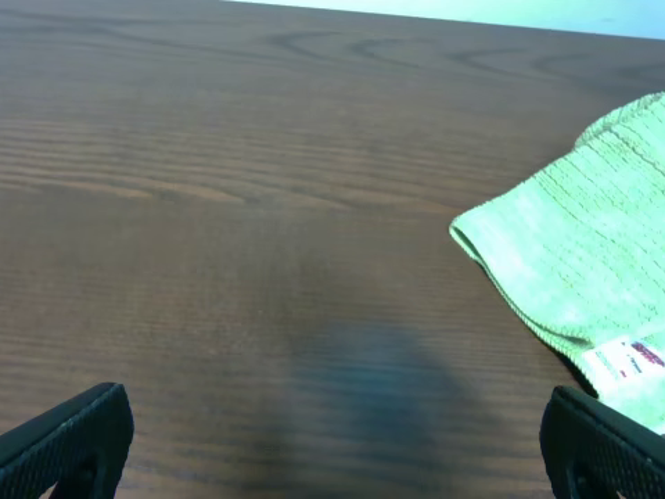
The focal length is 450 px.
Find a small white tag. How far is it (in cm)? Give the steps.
Position in the image: (624, 361)
Edge pixels: (617, 338), (630, 381)
Size in the image = sqrt((630 - 617)^2 + (381 - 338)^2) = 45 px
Actual size ≈ 2.4 cm
Depth = focal length * actual size / size in the image = 450 * 2.4 / 45 = 24.0 cm
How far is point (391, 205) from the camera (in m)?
0.323
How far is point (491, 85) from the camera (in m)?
0.455
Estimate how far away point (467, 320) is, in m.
0.265
